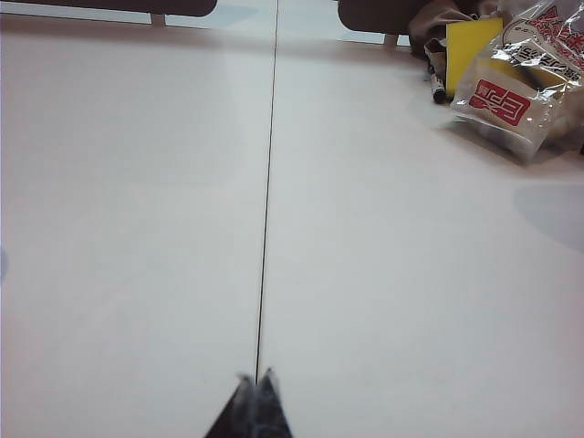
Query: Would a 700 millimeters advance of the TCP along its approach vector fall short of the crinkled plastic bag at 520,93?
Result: no
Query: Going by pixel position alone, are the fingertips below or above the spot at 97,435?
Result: above
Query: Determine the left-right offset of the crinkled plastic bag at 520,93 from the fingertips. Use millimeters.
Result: right by 226
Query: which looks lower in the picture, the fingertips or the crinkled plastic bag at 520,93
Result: the fingertips
